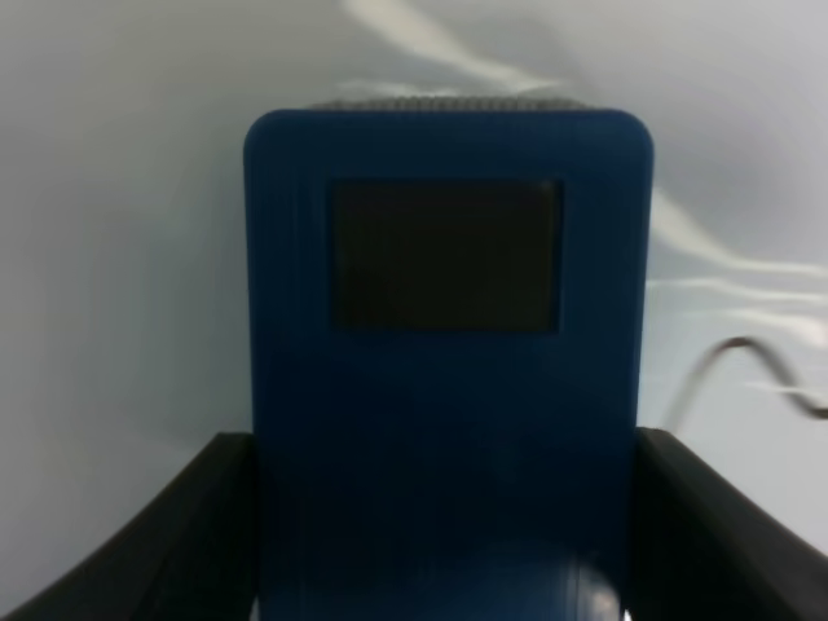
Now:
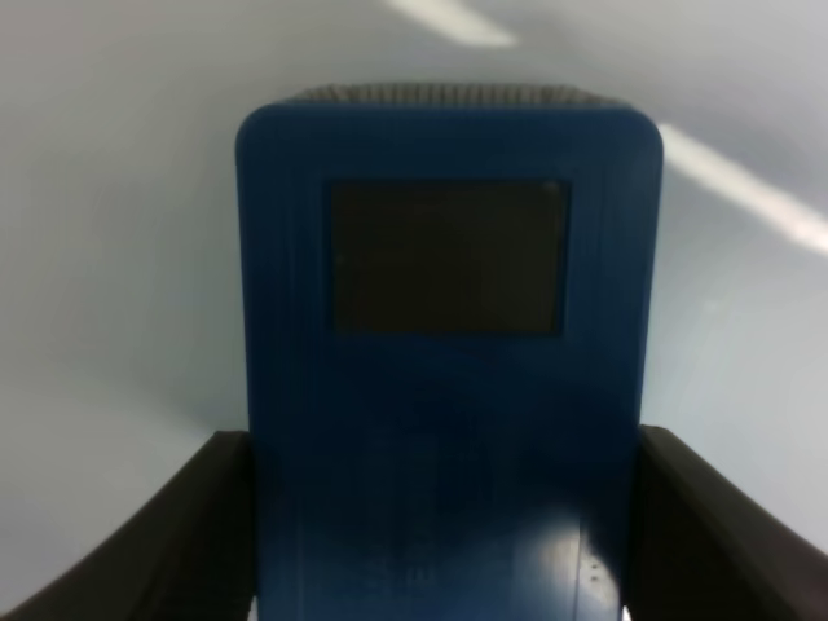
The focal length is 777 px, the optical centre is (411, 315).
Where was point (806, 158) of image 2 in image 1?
out of view
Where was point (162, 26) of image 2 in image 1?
out of view
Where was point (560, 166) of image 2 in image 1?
moved
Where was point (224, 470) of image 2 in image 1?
on the gripper
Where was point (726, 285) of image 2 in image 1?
out of view
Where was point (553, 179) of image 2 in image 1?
moved
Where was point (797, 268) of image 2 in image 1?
out of view
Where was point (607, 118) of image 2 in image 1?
moved
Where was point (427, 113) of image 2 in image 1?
moved
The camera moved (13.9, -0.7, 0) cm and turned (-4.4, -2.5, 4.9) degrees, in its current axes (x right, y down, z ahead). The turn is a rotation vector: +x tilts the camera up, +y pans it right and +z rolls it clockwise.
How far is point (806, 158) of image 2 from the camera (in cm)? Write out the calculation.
Match in image 1: out of view, so can't triangulate
Depth ~ 12.2 cm
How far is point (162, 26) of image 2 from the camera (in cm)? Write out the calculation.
Match in image 1: out of view, so can't triangulate
Depth ~ 12.3 cm
